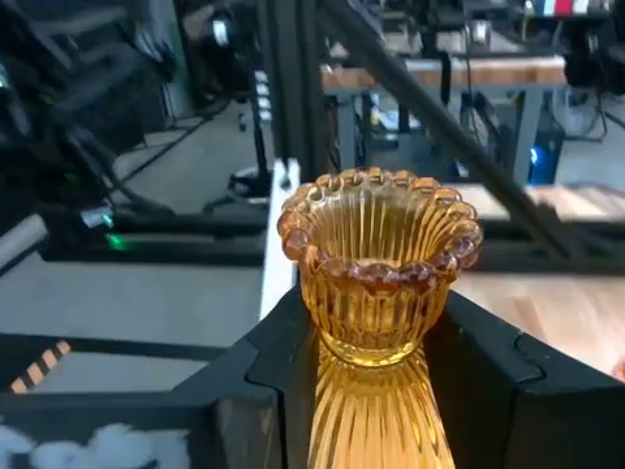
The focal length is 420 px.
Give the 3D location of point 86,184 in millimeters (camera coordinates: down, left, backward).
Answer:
(-48, 217, -418)

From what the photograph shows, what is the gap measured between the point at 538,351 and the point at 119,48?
1.843 ft

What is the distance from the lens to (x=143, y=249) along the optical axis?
16.96 inches

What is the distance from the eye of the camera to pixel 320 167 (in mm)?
349

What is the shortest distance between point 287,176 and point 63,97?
0.693 ft

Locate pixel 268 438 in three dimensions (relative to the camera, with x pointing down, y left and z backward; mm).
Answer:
(26, 6, -55)

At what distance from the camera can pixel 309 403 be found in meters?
0.09

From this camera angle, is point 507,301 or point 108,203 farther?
point 108,203

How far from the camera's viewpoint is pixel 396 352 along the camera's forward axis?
9.4cm

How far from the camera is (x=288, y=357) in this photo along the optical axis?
2.66 inches

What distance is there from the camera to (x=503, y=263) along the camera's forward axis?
36.5cm

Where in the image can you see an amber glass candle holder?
(376,282)

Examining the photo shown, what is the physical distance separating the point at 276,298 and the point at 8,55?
0.27 meters

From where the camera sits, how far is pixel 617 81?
41.5 cm

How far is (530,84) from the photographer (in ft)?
3.90

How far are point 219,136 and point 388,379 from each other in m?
3.50

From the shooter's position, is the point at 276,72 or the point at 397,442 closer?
the point at 397,442
